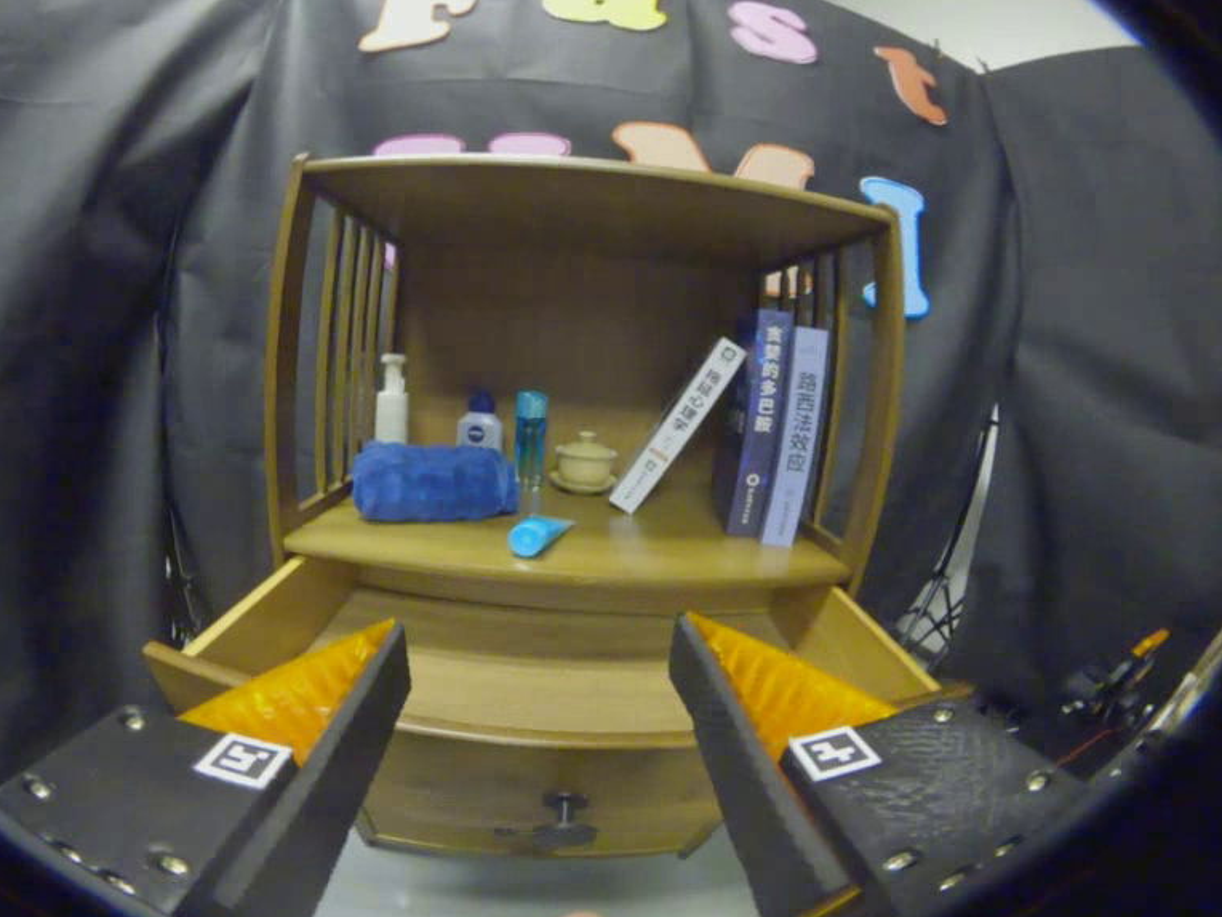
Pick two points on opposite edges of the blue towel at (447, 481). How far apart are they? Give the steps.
True span ≈ 17.1 cm
Opposite edges: (352, 481), (515, 481)
Apparent span = 515 - 352 = 163 px
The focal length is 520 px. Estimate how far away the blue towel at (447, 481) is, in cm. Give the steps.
Distance from the camera = focal length * true span / apparent span = 520 * 17.1 / 163 = 54.6 cm
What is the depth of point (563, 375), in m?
0.757
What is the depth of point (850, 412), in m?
0.798
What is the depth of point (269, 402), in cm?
39.9
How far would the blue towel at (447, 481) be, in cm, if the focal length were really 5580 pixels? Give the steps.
Distance from the camera = focal length * true span / apparent span = 5580 * 17.1 / 163 = 585.4 cm
